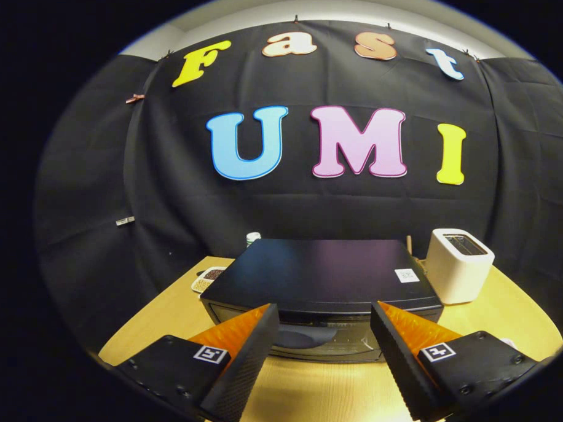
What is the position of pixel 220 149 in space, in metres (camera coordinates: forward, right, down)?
(0.749, -0.254, -0.278)

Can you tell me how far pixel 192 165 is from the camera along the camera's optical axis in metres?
0.785

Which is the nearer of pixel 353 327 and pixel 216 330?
pixel 216 330

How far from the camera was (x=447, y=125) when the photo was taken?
0.550m

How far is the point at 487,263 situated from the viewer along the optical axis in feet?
0.804

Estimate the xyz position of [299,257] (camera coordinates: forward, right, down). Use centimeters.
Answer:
(34.4, 3.0, 9.2)

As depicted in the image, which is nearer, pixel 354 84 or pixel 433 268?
pixel 433 268

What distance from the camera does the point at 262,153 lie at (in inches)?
28.59

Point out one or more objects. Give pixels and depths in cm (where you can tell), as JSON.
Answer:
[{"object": "boxy black toaster oven", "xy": [322, 279], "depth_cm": 26.9}, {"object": "smooth wooden counter", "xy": [322, 392]}, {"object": "white toaster", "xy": [457, 266], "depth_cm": 29.1}]

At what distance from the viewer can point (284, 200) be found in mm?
754

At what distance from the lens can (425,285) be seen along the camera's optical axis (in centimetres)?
20.1

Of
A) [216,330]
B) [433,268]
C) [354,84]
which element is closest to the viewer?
[216,330]

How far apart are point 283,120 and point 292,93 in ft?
0.451

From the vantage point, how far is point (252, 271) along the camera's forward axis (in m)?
0.312

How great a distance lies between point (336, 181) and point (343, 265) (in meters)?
0.476

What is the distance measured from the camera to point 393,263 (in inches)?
10.84

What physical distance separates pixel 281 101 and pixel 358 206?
55.0cm

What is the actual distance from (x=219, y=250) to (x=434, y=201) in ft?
3.108
